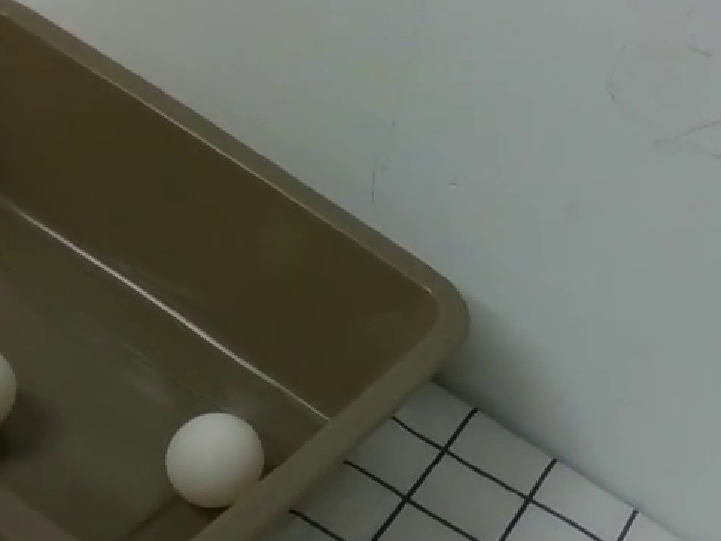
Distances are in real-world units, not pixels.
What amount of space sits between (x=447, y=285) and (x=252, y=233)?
0.098 m

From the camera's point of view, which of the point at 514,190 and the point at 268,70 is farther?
the point at 268,70

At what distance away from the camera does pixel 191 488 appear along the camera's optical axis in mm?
575

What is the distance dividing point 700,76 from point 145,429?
29.2 cm

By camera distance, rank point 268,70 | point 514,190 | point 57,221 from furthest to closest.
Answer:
point 57,221 → point 268,70 → point 514,190

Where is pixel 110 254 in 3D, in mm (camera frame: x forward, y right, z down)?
(702, -122, -8)

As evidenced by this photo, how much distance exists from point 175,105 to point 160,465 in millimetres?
169

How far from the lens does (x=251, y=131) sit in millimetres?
688

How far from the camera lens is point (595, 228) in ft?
1.977

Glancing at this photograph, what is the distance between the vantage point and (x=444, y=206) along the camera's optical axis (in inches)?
25.37

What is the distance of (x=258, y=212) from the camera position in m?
0.642

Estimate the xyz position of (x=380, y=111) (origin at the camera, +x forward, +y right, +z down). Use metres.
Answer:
(0.638, 0.010, -0.074)

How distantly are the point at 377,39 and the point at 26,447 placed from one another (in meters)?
0.234

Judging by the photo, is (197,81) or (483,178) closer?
(483,178)

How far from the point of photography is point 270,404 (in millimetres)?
660

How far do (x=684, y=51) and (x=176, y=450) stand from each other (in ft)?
0.879

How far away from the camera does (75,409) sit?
629mm

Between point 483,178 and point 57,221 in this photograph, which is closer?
point 483,178

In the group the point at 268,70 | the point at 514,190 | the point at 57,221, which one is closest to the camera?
the point at 514,190

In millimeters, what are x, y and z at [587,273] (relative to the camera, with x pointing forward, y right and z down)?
(617, 104, 1)

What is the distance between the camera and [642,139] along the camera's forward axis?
1.861 feet

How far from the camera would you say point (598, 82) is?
567 millimetres
